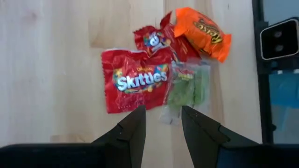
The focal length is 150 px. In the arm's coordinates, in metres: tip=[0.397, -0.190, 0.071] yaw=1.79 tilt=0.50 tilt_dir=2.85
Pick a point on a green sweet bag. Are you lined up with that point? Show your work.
Green sweet bag: pixel (187, 90)
Where the gripper would land: (144, 106)
Error right in the image ≈ 0.052 m
Error up in the image ≈ 0.019 m
Image right, in the arm's axes = (cos(yaw), sin(yaw)) = (cos(1.79), sin(1.79)) = (-0.217, 0.976)
Image up, in the arm's axes = (-sin(yaw), cos(yaw)) = (-0.976, -0.217)
Move = error right · image right + error up · image up = 0.052 · (-0.217, 0.976) + 0.019 · (-0.976, -0.217) = (-0.030, 0.047) m
Goal = tip + move = (0.397, -0.190) + (-0.030, 0.047) = (0.367, -0.143) m
Length of the move = √((-0.030)² + 0.047²) = 0.056 m
Lined up (within 0.02 m)? 0.056 ≥ 0.02, so no
